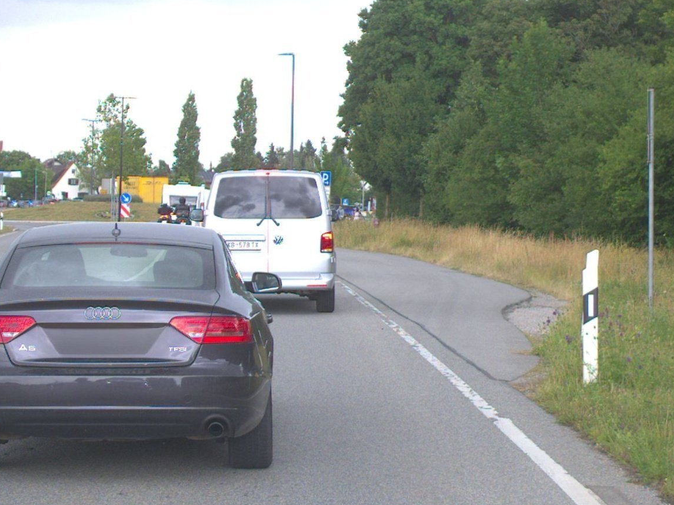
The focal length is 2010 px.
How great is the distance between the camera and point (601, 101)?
57.4 metres

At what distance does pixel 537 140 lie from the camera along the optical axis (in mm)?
66451

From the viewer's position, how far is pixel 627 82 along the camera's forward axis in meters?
62.8

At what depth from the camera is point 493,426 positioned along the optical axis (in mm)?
13997

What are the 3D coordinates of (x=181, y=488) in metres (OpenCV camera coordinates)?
(-0.83, 1.26, 10.74)

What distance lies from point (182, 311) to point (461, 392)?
20.6 ft

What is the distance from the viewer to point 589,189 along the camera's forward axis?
60.9m

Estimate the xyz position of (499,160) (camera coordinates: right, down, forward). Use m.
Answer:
(5.49, -3.12, 67.90)

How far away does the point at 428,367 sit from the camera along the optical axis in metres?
19.0

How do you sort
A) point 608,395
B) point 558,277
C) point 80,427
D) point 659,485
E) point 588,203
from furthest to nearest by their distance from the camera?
point 588,203 > point 558,277 > point 608,395 > point 659,485 > point 80,427

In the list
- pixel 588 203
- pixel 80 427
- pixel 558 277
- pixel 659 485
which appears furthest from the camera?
pixel 588 203

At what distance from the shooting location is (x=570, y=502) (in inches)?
412

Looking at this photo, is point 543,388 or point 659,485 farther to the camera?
point 543,388

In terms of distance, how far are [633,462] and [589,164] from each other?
169 ft

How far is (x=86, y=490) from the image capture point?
35.3 ft

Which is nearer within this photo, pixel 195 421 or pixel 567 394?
pixel 195 421

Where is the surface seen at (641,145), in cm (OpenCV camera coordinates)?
(825, -289, 5440)

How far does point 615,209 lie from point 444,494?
46899 mm

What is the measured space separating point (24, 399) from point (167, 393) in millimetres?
733

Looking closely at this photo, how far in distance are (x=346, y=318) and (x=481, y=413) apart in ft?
36.5

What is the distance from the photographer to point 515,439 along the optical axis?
13.2 m

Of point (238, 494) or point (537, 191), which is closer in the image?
point (238, 494)

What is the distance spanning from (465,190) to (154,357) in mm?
67744
